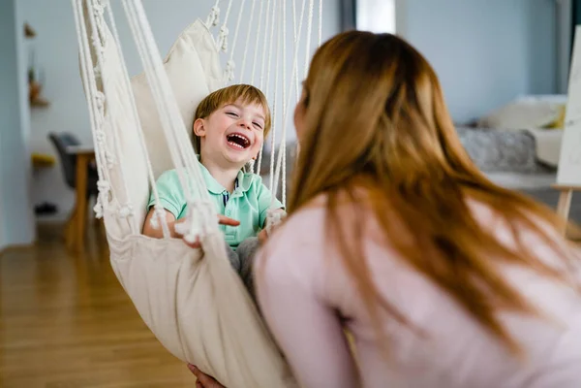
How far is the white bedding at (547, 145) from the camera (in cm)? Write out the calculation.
Opposite edges: (554, 129), (554, 167)
Real size ≈ 20.5 cm
Size in the image = 167 − 129 = 38 px
Focal length ≈ 640 px
Distance = focal length × real size ÷ size in the image = 640 × 20.5 ÷ 38 = 345.3 cm
